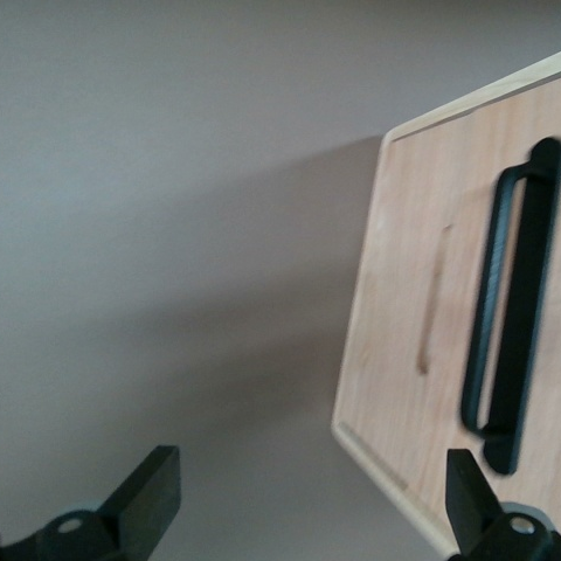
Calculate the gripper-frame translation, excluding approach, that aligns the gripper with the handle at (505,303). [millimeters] The move is 105 millimeters right and 27 millimeters up.
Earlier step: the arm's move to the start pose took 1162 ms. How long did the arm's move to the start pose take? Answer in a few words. 1162 ms
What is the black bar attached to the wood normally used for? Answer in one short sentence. It is a handle used for pulling something open or holding it.
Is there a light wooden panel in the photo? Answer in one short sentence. Yes, there is a light wooden panel on the right side.
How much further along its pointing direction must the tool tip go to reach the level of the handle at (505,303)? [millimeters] 98 millimeters along the approach axis.
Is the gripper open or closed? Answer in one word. Open
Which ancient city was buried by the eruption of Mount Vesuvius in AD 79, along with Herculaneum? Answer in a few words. Pompeii
